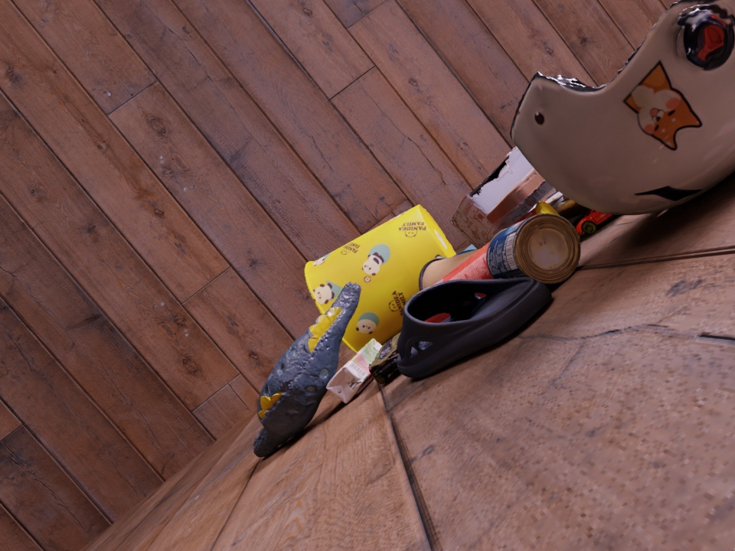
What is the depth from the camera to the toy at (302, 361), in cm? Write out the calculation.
Opposite edges: (348, 282), (261, 457)
True size parallel to the image plane: about 30.8 cm
Apparent size = sqrt((348 - 261)^2 + (457 - 282)^2) = 195 px
Focal length: about 700 px
Distance = focal length * true size / apparent size = 700 * 30.8 / 195 = 110.6 cm
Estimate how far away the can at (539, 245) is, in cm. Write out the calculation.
Opposite edges: (487, 250), (580, 250)
True size parallel to the image plane: about 10.3 cm
Apparent size = 580 - 487 = 93 px
Distance = focal length * true size / apparent size = 700 * 10.3 / 93 = 77.5 cm
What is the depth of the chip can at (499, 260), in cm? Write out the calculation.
Opposite edges: (421, 274), (575, 266)
True size parallel to the image plane: about 19.7 cm
Apparent size = sqrt((575 - 421)^2 + (274 - 266)^2) = 154 px
Distance = focal length * true size / apparent size = 700 * 19.7 / 154 = 89.5 cm
